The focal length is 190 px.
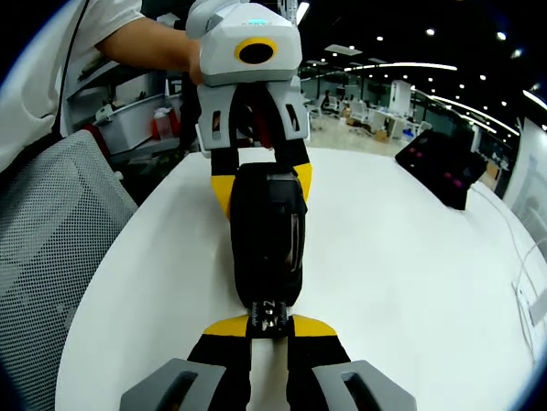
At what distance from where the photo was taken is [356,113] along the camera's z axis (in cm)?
415.3

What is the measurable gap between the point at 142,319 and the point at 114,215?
0.590 ft

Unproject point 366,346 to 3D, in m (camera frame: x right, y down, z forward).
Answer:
(0.067, 0.098, 0.099)

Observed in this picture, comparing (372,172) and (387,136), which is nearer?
(372,172)

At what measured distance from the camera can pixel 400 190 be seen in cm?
29.3

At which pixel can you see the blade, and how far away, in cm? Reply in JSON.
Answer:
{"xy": [269, 316], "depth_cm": 11.0}

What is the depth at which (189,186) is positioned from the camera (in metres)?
0.290

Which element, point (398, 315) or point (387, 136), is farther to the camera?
point (387, 136)

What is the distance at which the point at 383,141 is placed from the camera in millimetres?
3422

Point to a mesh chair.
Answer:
[38, 252]

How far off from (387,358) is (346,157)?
0.397m

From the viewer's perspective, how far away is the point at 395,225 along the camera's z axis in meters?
0.212

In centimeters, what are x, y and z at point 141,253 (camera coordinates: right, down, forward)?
(-14.0, 4.9, 16.7)

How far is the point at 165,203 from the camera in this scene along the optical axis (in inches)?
9.81

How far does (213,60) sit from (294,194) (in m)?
0.119

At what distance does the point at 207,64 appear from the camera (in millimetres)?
113

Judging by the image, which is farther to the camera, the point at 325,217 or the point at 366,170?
the point at 366,170

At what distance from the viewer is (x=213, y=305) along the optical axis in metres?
0.128

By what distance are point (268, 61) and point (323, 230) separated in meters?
0.171
